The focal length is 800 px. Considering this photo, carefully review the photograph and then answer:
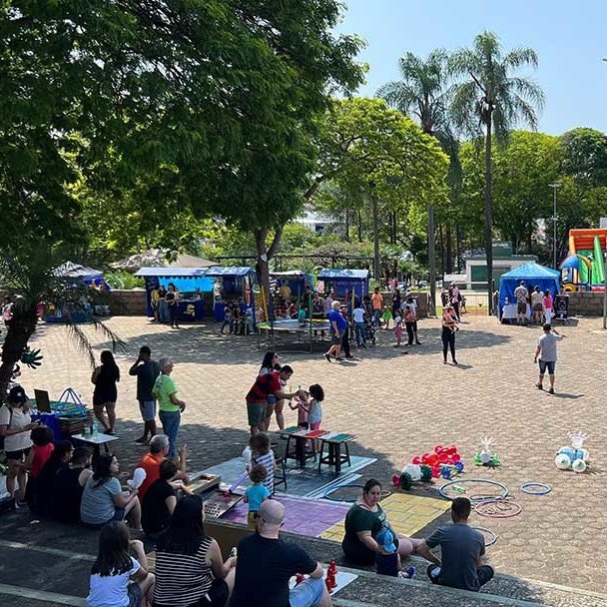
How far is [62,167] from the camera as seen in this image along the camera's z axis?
12.5 m

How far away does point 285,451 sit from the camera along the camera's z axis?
39.5ft

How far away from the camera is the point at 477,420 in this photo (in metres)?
14.0

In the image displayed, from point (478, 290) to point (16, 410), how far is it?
4717 cm

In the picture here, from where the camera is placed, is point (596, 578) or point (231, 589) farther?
point (596, 578)

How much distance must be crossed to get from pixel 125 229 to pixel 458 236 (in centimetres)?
4998

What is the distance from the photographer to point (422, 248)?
6806cm

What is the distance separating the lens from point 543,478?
35.1 ft

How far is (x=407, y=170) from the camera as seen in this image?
2844 centimetres

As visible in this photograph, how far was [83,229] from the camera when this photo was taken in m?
13.8

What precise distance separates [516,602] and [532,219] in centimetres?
6079

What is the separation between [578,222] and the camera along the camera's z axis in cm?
6203

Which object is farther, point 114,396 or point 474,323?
point 474,323

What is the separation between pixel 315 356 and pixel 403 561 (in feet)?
48.0

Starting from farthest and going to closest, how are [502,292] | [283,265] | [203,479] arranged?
[283,265], [502,292], [203,479]

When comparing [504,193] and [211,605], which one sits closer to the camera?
[211,605]

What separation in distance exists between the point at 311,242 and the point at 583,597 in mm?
60796

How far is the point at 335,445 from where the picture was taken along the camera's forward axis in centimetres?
1109

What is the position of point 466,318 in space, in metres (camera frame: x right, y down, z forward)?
(6.18, 0.59, 30.44)

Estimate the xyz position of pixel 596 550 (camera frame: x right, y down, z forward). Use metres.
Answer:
(3.01, 2.54, 8.26)

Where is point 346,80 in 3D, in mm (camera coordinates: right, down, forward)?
(721, -3706, 13352)

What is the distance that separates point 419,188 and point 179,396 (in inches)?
580

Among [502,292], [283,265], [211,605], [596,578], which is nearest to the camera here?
[211,605]
